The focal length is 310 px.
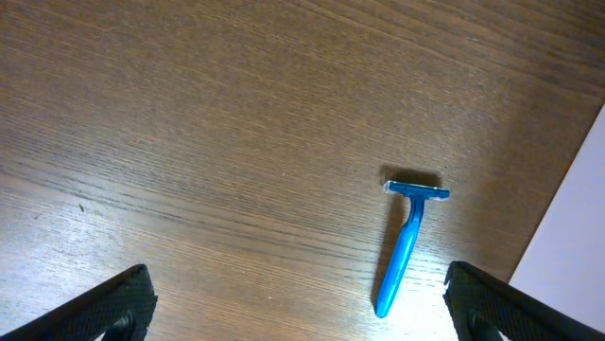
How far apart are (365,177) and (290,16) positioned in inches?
4.44

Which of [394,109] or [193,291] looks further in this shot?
[193,291]

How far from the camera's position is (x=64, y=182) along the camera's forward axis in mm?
218

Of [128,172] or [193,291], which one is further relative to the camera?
[193,291]

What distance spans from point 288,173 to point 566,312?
249 mm

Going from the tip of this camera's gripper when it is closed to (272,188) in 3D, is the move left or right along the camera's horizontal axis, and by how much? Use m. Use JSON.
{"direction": "left", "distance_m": 0.021}

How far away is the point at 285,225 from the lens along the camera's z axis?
22.6 centimetres

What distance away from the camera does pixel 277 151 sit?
0.208 meters

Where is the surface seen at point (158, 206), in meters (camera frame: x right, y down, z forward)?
(-0.106, 0.026, 0.223)

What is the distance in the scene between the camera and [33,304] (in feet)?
0.835

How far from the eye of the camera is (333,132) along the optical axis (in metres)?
0.203

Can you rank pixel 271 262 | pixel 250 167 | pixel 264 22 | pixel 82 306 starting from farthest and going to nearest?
1. pixel 271 262
2. pixel 250 167
3. pixel 264 22
4. pixel 82 306

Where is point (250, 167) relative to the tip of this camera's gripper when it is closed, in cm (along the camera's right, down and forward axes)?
(-3.5, -3.7, 11.7)

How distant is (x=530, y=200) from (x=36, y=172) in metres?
0.352

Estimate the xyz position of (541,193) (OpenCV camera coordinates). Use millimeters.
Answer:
(167, 16, 213)

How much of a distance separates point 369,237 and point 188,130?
0.148 m

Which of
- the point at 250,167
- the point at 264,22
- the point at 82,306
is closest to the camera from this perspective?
the point at 82,306

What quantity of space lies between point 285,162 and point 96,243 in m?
0.161

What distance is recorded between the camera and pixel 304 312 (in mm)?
251

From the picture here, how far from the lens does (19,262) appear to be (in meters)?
0.241

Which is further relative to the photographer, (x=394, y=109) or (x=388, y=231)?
(x=388, y=231)

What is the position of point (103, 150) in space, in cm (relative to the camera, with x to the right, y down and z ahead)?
(-13.8, -1.5, 21.0)

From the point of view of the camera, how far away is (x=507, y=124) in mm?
199

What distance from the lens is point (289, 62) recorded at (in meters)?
0.190

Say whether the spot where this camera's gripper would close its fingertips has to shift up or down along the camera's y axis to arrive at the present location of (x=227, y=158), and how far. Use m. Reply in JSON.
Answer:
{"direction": "up", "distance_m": 0.042}

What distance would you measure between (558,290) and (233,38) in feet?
0.994

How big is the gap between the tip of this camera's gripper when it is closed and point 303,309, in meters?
0.173
